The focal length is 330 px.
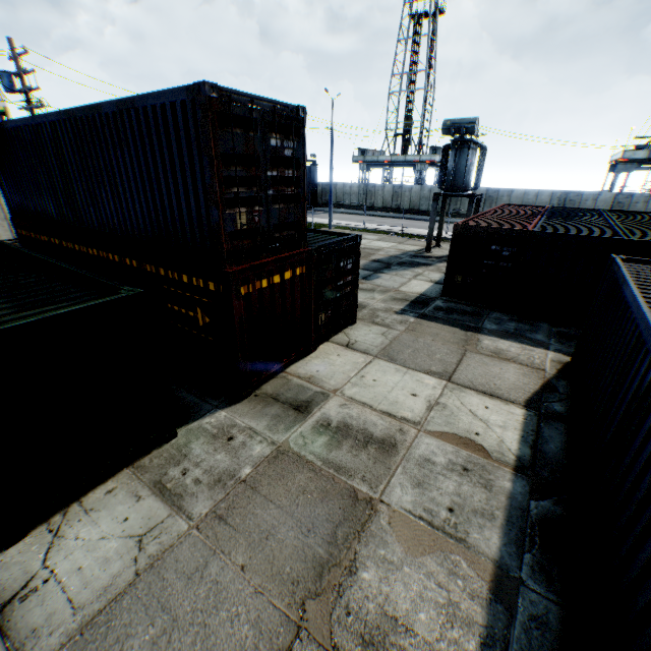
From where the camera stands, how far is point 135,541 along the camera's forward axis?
4582 millimetres

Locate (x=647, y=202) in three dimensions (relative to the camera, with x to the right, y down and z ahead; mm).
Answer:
(28776, -10956, 29094)

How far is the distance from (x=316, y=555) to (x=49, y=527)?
3925 millimetres

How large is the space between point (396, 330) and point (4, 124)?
13789 mm

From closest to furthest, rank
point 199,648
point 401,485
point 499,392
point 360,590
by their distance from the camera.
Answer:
point 199,648 < point 360,590 < point 401,485 < point 499,392

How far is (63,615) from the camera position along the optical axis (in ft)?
12.5

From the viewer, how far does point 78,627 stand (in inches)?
147

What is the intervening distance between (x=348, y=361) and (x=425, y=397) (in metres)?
2.31

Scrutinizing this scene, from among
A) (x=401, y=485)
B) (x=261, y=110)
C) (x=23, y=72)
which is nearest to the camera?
(x=401, y=485)

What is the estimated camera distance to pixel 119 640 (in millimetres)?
3623

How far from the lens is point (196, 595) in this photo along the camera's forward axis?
4.02 meters

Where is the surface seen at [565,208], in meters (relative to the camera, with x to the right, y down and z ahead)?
(14.66, -7.19, 19.92)

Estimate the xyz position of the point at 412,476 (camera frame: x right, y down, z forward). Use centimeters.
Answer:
(151, 262, 564)

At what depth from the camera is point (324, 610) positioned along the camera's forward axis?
3.89m

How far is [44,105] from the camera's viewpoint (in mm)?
14719

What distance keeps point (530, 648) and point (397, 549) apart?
1640mm

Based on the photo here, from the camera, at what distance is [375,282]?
15.6 meters

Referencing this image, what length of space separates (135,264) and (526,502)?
9.61m

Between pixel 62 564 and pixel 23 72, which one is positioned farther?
pixel 23 72

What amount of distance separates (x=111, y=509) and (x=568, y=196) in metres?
41.3

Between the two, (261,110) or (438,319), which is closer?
(261,110)

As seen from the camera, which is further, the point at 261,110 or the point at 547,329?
the point at 547,329

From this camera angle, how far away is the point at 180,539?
4617mm
